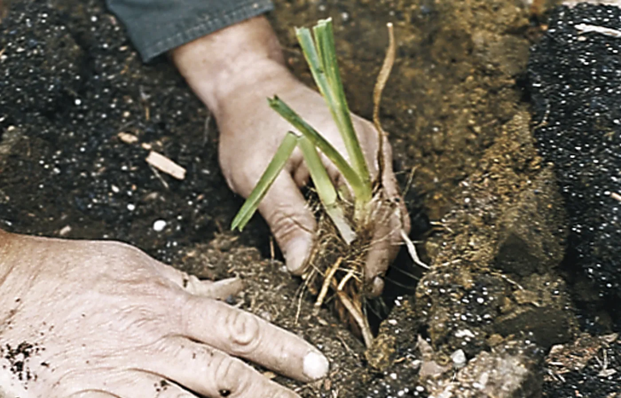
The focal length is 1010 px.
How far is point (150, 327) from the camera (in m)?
0.635
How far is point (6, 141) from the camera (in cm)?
73.0
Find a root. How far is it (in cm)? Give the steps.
Pixel: (326, 285)
Edges: (313, 314), (339, 257)
Apparent size = sqrt((339 - 313)^2 + (314 - 257)^2) = 63 px
True size ≈ 4.2 cm
Depth = focal length * true size / apparent size = 1010 * 4.2 / 63 = 67.3 cm
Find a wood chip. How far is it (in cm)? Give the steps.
Pixel: (166, 165)
Edges: (148, 155), (185, 176)
Apparent size = sqrt((185 - 148)^2 + (176 - 155)^2) = 43 px
True size ≈ 3.2 cm
Depth = focal length * true size / apparent size = 1010 * 3.2 / 43 = 75.2 cm
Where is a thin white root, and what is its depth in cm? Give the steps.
Pixel: (357, 318)
Edges: (335, 284), (372, 343)
Apparent size = sqrt((372 - 335)^2 + (343 - 284)^2) = 70 px
True size ≈ 4.6 cm
Depth = focal length * true size / apparent size = 1010 * 4.6 / 70 = 66.4 cm
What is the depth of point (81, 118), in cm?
76.8
